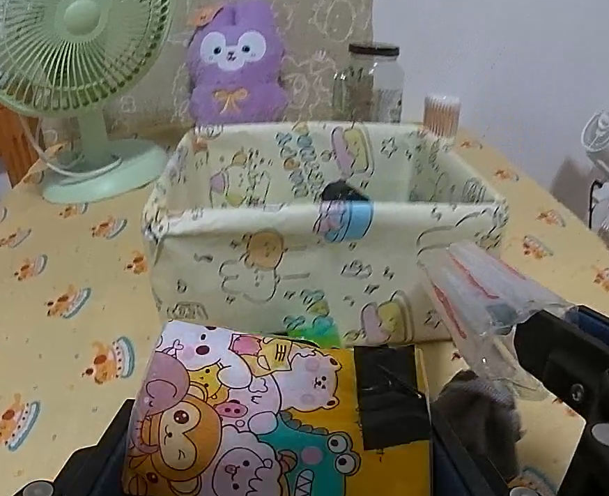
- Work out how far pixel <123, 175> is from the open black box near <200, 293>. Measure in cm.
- I can't tell, because I don't see any open black box.
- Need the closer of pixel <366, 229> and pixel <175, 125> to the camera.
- Pixel <366, 229>.
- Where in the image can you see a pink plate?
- I can't tell, because I don't see any pink plate.
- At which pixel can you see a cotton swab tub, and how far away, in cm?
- <442, 114>, 59.0 cm
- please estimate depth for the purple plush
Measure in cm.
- About 53.9 cm.
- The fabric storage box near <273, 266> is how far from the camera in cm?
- About 21.8 cm.
